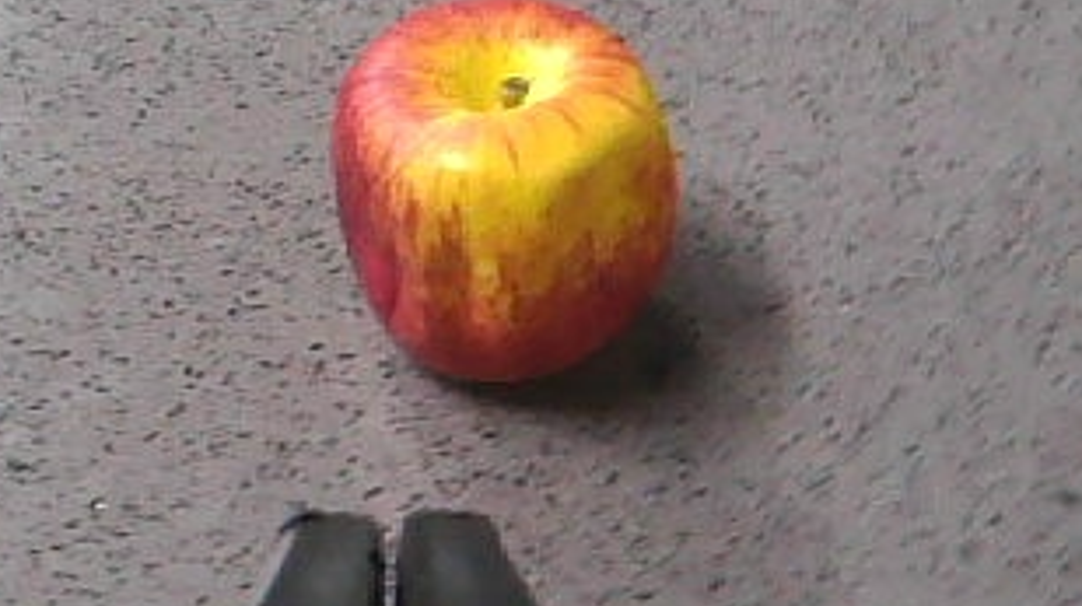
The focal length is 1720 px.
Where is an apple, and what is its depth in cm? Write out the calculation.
Position in the image: (502, 124)
Edges: (340, 215), (675, 159)
Apparent size = √((675 − 340)² + (215 − 159)²) = 340 px
True size ≈ 6.9 cm
Depth = focal length × true size / apparent size = 1720 × 6.9 / 340 = 34.9 cm
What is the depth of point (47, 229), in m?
0.401
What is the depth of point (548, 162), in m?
0.326
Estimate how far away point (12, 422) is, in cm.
36.2
